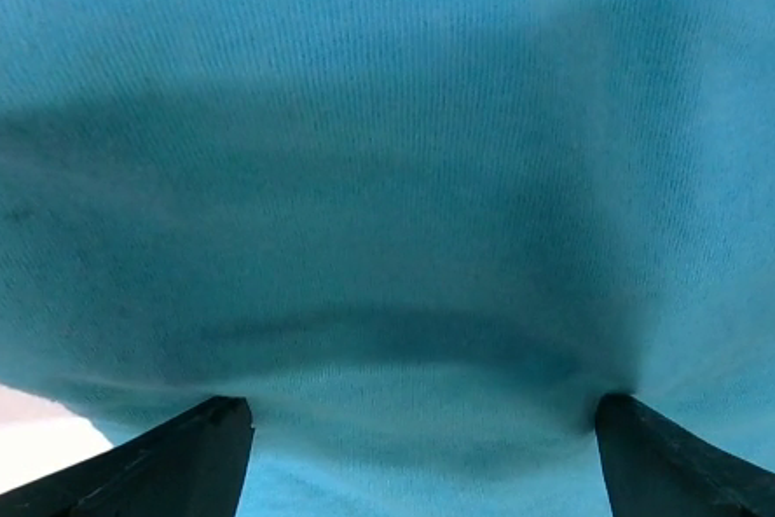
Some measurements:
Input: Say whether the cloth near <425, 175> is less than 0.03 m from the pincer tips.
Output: No.
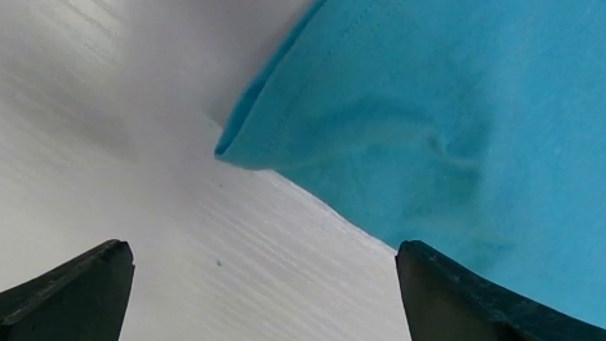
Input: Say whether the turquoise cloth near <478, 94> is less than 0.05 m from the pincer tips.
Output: No.
